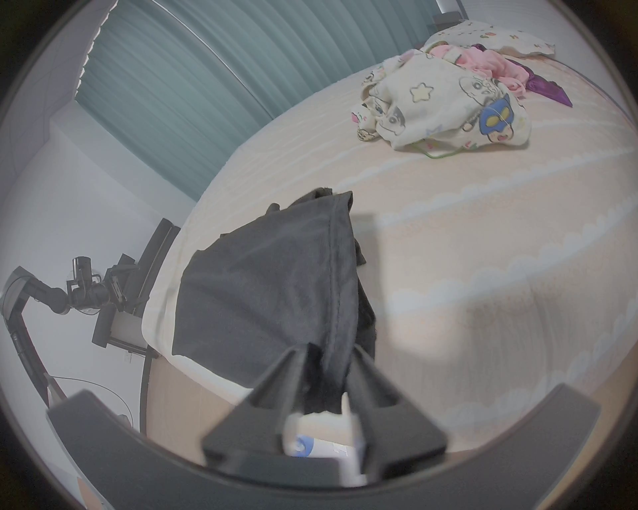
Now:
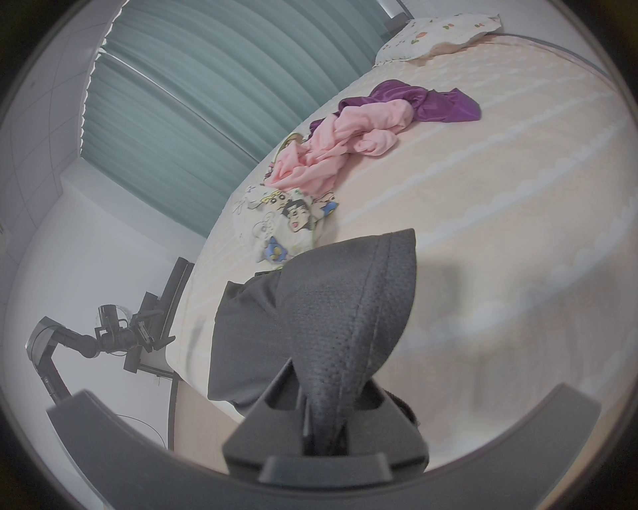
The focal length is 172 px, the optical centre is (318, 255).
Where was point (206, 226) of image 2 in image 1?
[198, 188]
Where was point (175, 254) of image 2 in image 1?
[160, 215]
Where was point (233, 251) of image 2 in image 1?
[282, 170]
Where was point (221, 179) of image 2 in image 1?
[226, 134]
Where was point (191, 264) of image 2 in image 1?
[176, 226]
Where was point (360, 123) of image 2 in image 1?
[499, 66]
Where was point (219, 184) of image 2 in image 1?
[222, 139]
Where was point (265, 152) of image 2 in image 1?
[282, 110]
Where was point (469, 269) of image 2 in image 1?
moved
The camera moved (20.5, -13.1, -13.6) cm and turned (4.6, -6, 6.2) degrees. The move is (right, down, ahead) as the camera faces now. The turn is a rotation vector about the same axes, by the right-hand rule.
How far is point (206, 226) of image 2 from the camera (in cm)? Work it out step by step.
Match in image 1: (198, 188)
Lens distortion: too large to triangulate
Estimated depth: about 226.6 cm
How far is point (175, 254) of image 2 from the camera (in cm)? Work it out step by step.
Match in image 1: (160, 215)
Lens distortion: too large to triangulate
Estimated depth: about 200.0 cm
